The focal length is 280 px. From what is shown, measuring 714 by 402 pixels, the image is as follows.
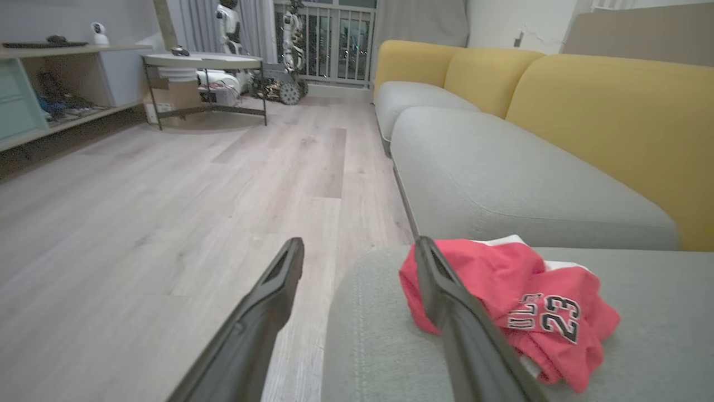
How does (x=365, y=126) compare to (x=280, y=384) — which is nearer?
(x=280, y=384)

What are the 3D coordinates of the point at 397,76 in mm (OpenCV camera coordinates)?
(405, -1214, 2716)

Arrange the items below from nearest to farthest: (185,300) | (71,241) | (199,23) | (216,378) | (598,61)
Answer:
1. (216,378)
2. (185,300)
3. (71,241)
4. (598,61)
5. (199,23)

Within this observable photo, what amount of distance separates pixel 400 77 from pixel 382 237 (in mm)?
2144

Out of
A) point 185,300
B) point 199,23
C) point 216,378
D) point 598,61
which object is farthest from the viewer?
point 199,23

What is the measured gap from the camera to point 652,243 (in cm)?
62.1

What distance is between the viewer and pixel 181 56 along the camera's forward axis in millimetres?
2043

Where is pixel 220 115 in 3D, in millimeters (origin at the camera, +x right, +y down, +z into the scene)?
(-1204, -760, 2455)

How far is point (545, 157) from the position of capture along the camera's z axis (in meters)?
0.888

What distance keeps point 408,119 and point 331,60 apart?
2807 mm

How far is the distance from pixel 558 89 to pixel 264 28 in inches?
127.47

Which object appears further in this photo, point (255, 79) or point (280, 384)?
point (255, 79)

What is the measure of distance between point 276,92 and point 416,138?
250.4 cm

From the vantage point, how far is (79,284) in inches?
30.17

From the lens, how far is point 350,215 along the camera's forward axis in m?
1.193

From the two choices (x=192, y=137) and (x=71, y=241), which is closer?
(x=71, y=241)

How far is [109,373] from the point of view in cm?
57.3

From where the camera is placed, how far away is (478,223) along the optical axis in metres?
0.606

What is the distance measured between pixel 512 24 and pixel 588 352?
2.675 metres

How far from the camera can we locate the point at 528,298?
0.256m

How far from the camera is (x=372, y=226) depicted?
113.4 cm

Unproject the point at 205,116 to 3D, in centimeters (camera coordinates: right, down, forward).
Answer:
(-129.3, -72.9, 238.1)

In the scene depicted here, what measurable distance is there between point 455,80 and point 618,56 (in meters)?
1.268
